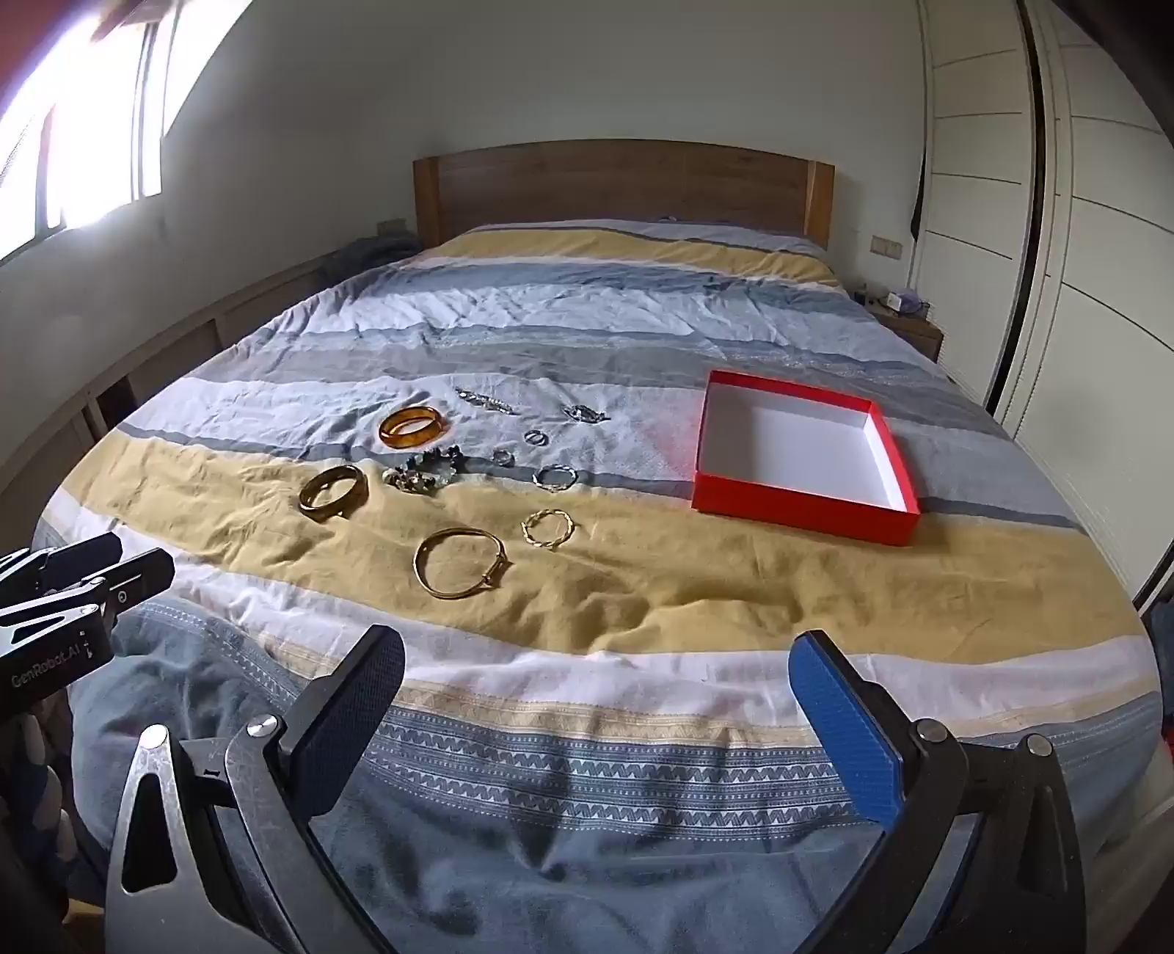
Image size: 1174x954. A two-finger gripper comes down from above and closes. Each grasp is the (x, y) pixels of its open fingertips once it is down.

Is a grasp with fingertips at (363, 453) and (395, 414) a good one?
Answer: No

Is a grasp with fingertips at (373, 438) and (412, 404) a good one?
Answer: No

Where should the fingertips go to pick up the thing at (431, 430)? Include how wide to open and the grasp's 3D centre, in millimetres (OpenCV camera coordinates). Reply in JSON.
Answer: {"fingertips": [[374, 441], [448, 419]], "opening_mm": 90, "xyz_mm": [-210, -79, 478]}

